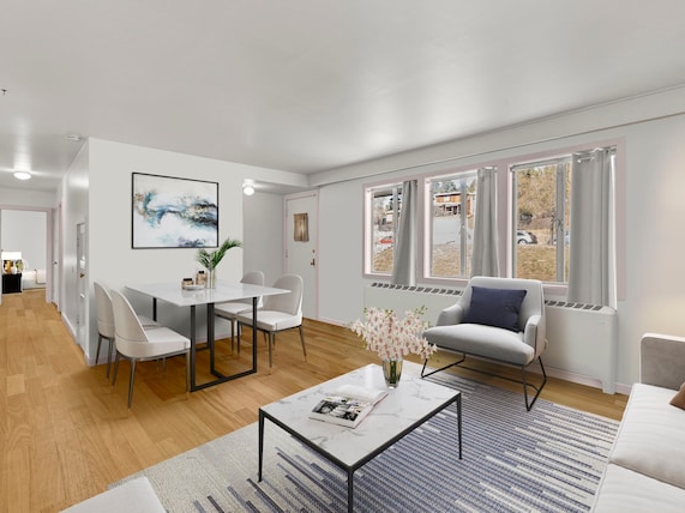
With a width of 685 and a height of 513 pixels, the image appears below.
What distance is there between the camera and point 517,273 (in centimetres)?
362

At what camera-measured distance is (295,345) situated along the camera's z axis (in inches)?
174

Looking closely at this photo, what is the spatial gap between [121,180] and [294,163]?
6.74 ft

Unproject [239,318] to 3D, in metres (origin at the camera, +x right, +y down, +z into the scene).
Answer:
(-1.12, 0.68, 3.98)

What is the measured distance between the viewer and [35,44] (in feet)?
6.72

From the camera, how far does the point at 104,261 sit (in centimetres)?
384

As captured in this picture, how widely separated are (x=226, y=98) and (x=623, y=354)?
12.5 ft

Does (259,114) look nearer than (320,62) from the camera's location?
No

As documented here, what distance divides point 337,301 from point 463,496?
12.7 feet

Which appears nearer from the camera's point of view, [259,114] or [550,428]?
[550,428]

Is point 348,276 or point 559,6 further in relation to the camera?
point 348,276

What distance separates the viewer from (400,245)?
4.49 metres

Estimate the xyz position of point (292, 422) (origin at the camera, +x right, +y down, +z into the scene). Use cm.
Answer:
(-24, 79, 172)

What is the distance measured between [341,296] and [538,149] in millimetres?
3261

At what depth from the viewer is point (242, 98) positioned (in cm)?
279

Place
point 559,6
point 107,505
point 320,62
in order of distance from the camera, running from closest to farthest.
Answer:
point 107,505 → point 559,6 → point 320,62

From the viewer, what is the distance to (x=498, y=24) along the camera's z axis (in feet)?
5.94

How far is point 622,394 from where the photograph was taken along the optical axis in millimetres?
2835

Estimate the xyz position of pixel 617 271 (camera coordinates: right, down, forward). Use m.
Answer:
(2.31, 0.13, 2.90)

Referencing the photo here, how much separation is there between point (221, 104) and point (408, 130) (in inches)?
67.9

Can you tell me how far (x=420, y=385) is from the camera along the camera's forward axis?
83.4 inches

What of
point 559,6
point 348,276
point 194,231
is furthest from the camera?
point 348,276

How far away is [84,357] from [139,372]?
914 mm
